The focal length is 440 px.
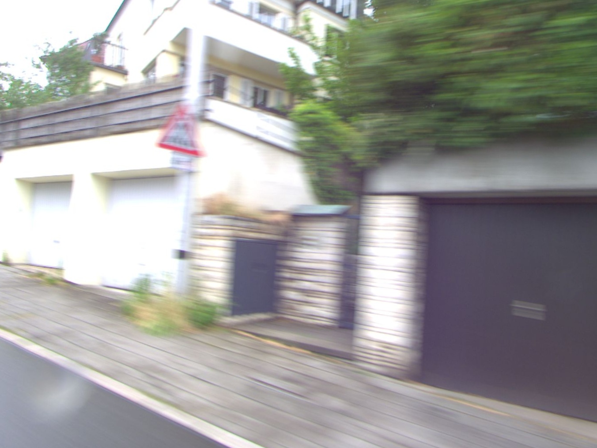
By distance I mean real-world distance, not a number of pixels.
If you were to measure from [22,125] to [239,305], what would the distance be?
26.6 ft

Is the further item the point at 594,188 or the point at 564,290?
the point at 564,290

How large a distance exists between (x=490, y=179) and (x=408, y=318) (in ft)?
5.85

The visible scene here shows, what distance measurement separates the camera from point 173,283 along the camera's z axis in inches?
270

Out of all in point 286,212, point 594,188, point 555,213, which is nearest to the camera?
point 594,188

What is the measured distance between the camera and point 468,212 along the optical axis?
502cm

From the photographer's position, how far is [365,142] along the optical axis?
510 centimetres

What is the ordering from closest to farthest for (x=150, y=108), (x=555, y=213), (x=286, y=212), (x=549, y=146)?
(x=549, y=146) < (x=555, y=213) < (x=286, y=212) < (x=150, y=108)

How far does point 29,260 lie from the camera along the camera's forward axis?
10.7m

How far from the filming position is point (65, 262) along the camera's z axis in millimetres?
9842

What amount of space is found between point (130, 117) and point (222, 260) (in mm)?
3921

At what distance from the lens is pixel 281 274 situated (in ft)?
25.0

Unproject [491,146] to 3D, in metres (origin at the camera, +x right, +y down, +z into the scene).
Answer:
(2.03, -0.78, 4.54)

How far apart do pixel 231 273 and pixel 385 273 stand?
99.8 inches

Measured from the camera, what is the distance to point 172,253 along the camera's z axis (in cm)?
792

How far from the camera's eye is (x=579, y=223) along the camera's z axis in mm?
4422

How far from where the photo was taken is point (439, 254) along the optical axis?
203 inches

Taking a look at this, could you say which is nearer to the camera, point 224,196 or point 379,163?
point 379,163

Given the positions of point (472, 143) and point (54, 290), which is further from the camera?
point (54, 290)

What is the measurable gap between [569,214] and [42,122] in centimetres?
1086

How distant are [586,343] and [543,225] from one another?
48.1 inches

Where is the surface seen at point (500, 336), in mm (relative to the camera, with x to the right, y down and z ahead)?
(2250, 1213, 4739)

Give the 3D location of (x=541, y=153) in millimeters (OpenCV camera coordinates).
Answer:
(2434, -677, 4299)
